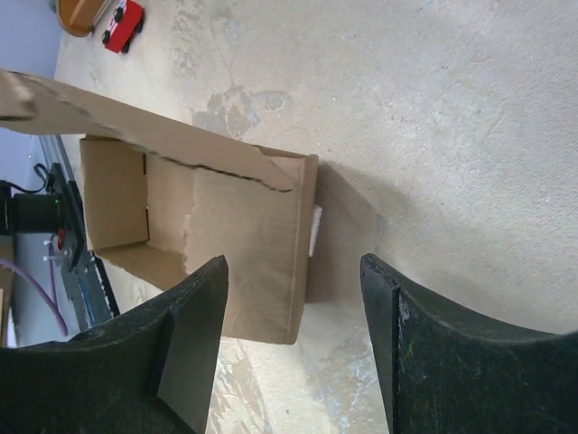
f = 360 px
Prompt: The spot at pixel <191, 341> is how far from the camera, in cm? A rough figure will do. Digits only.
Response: 10

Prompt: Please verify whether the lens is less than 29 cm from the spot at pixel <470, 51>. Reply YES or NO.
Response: YES

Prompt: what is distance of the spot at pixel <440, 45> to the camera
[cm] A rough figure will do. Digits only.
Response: 16

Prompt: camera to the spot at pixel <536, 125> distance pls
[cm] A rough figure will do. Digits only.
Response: 13

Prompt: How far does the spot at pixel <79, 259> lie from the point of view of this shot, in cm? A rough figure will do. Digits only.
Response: 53

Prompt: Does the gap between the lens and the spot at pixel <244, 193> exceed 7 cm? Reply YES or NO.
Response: YES

